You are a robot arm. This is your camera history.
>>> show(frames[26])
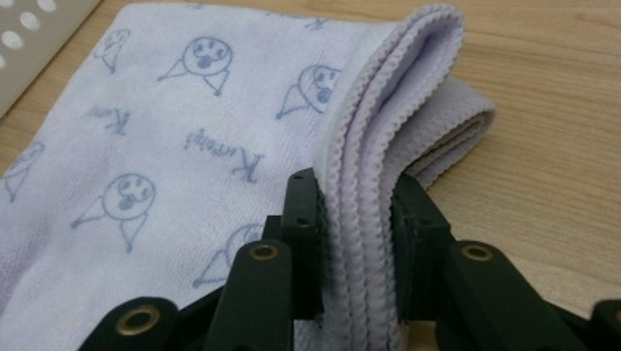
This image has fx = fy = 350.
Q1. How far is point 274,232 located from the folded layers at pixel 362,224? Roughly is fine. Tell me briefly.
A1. Roughly 21mm.

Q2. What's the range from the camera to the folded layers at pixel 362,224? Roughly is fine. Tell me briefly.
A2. Maybe 79mm.

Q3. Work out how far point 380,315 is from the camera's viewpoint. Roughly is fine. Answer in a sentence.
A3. The camera is 76mm from point 380,315.

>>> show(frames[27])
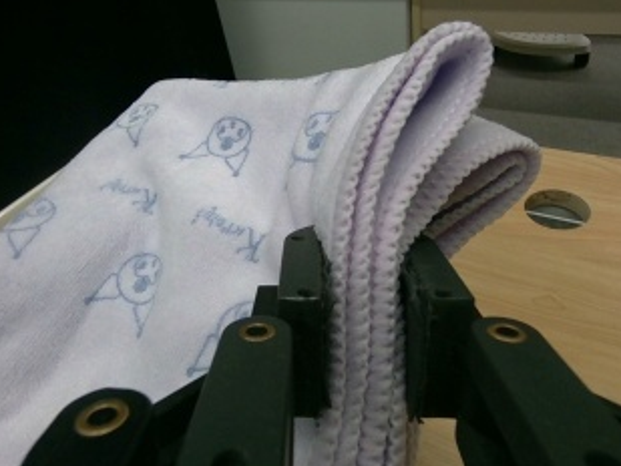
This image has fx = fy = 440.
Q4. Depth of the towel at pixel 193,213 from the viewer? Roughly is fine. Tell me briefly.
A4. 126mm.

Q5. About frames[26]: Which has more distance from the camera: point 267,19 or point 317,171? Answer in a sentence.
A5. I think point 267,19.

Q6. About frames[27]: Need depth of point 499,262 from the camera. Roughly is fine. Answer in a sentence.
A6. It's 328mm away.

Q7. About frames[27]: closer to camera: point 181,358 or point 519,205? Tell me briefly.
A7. Point 181,358.

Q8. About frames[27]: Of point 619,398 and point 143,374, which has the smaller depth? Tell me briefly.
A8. Going with point 143,374.

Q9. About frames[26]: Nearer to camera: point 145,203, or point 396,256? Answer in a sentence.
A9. Point 396,256 is nearer.

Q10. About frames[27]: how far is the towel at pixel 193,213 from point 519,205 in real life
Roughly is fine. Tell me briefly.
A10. Just about 319mm.

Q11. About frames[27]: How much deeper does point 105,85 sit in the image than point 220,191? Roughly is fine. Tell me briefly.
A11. Close to 954mm.

